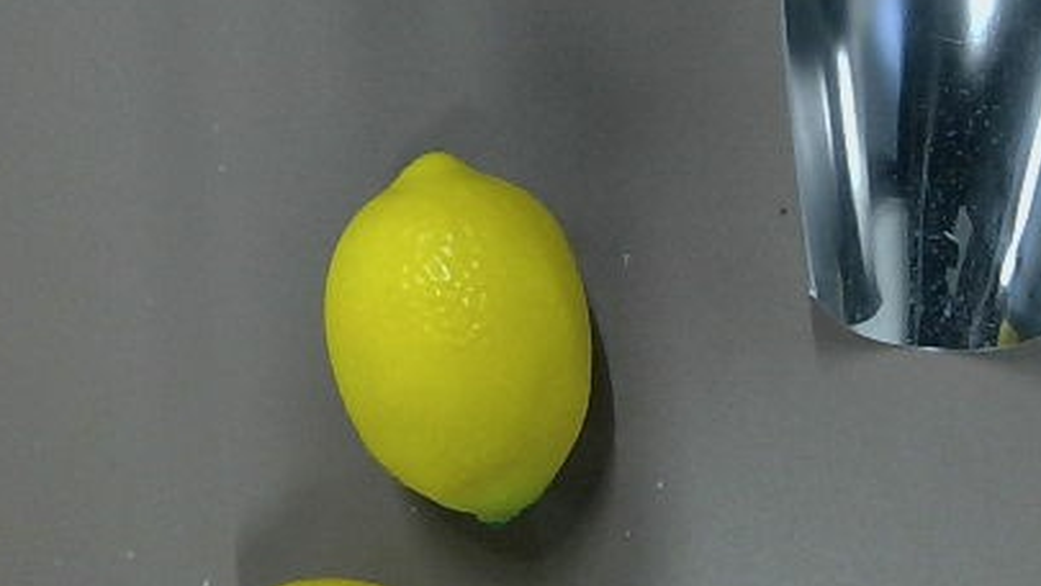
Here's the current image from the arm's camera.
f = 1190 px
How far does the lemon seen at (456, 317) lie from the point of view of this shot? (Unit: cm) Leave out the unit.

27.6

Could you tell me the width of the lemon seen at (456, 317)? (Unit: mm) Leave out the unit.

70

